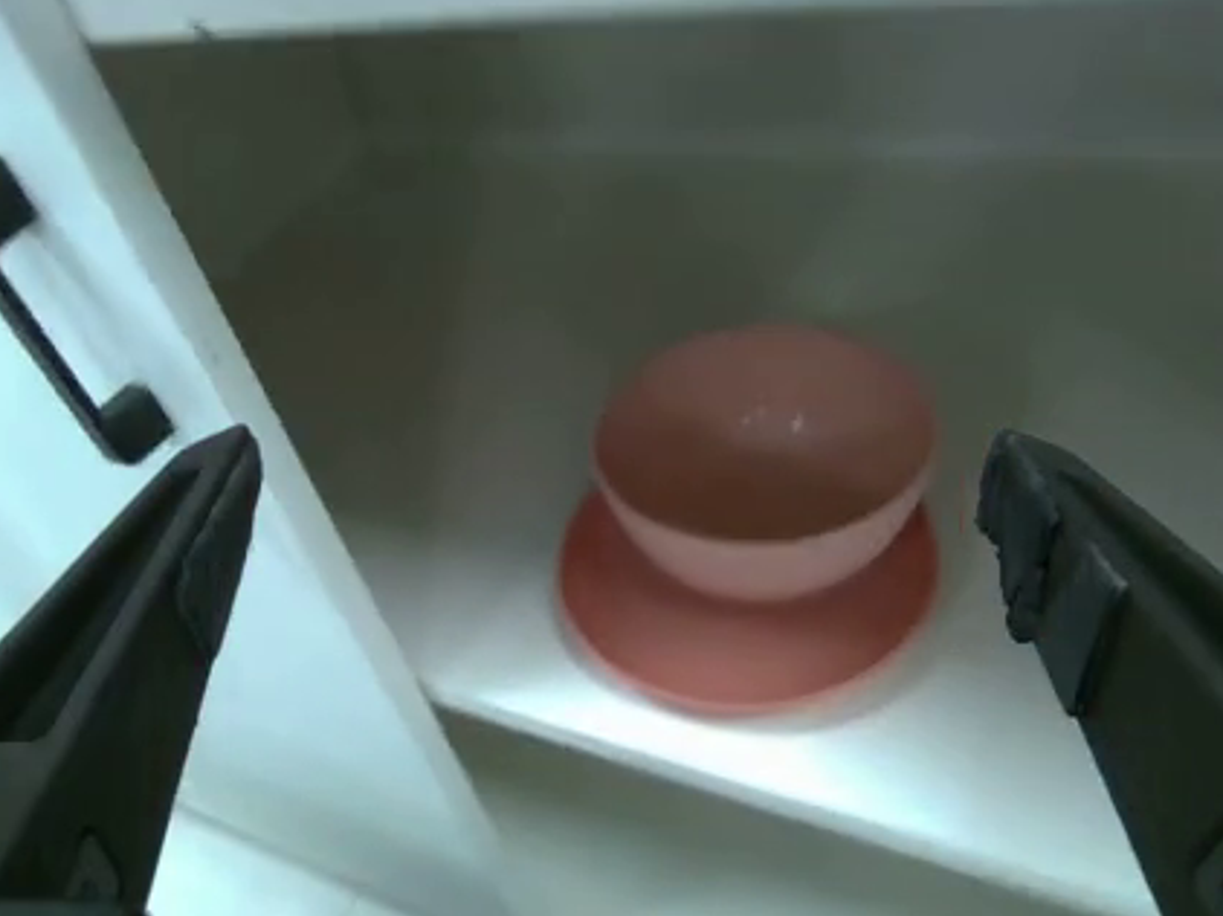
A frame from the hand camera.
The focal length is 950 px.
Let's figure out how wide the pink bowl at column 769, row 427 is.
0.128 m
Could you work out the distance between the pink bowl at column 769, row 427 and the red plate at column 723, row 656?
0.112 m
